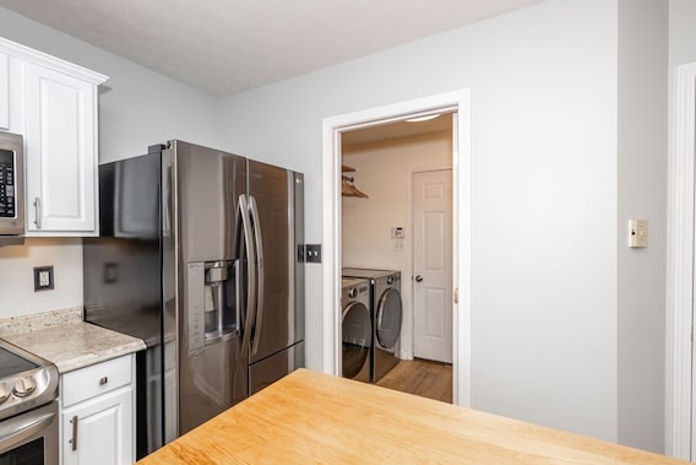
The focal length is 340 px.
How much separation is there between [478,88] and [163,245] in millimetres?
1748

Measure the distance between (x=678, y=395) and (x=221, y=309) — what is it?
227 cm

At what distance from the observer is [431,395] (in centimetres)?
298

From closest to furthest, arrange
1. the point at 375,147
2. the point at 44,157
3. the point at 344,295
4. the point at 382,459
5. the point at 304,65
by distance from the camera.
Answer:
1. the point at 382,459
2. the point at 44,157
3. the point at 304,65
4. the point at 344,295
5. the point at 375,147

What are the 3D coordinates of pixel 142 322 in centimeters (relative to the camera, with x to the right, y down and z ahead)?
(-99, 43, 161)

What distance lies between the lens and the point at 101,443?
1425mm

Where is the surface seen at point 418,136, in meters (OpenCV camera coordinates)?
(0.76, -1.04, 3.80)

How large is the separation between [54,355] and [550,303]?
219 centimetres

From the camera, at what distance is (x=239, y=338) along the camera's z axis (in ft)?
6.03

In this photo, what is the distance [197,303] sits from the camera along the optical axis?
1610 mm

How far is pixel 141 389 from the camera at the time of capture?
163 centimetres

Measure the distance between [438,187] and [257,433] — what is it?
10.9ft

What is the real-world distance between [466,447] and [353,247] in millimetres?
3477

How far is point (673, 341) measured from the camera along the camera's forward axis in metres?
1.69

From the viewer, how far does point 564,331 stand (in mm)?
1627

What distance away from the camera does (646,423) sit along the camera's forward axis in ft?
5.35

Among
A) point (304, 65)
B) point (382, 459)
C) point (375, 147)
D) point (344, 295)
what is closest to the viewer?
point (382, 459)

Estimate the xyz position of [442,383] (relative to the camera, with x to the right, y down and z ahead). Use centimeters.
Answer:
(88, 141, 323)

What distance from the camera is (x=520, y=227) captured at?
1.73 meters

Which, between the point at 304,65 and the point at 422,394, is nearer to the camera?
the point at 304,65

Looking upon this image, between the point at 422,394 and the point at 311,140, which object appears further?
the point at 422,394

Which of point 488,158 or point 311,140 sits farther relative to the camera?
point 311,140

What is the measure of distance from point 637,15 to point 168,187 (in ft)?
7.35
